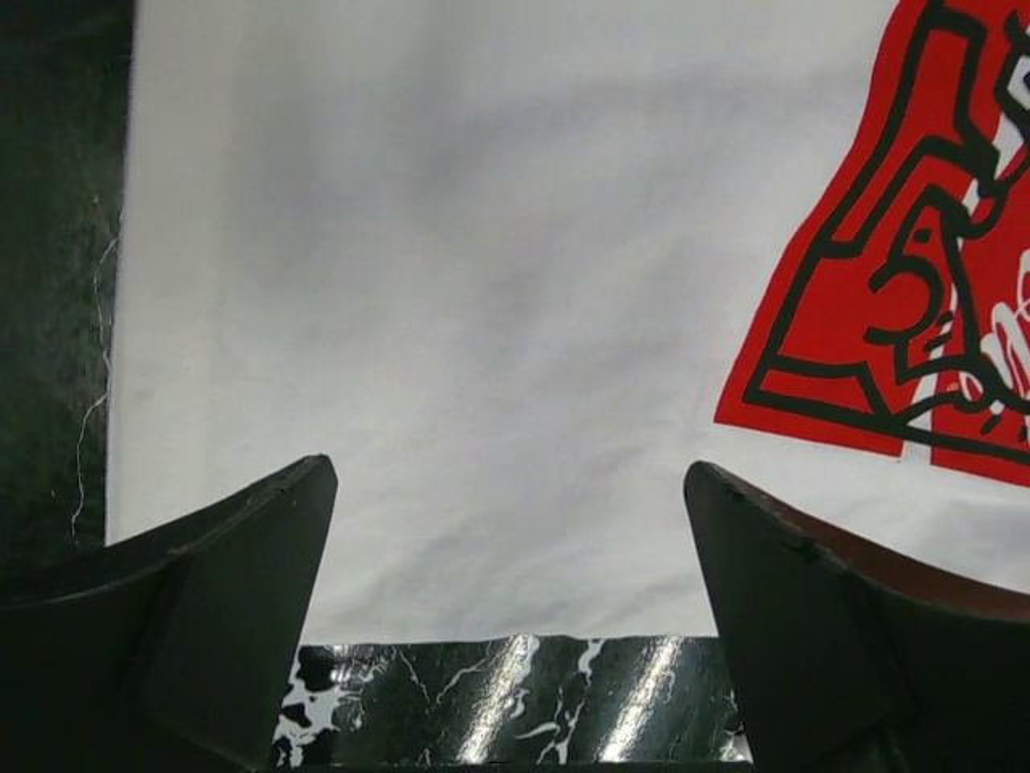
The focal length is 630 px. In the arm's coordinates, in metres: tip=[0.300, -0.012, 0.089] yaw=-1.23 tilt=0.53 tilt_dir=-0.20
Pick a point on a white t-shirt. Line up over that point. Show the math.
White t-shirt: at (459, 248)
Where the gripper would land: (445, 358)
Gap right in the image ≈ 0.006 m
Gap up in the image ≈ 0.037 m
Image right, in the arm's axes = (cos(yaw), sin(yaw)) = (cos(-1.23), sin(-1.23)) = (0.334, -0.942)
Image up, in the arm's axes = (-sin(yaw), cos(yaw)) = (0.942, 0.334)
Move = gap right × image right + gap up × image up = 0.006 × (0.334, -0.942) + 0.037 × (0.942, 0.334) = (0.037, 0.007) m
Goal = tip + move = (0.300, -0.012) + (0.037, 0.007) = (0.337, -0.005) m
Distance to move = √(0.037² + 0.007²) = 0.038 m
Lined up to begin with (within 0.02 m)? 0.038 ≥ 0.02, so no
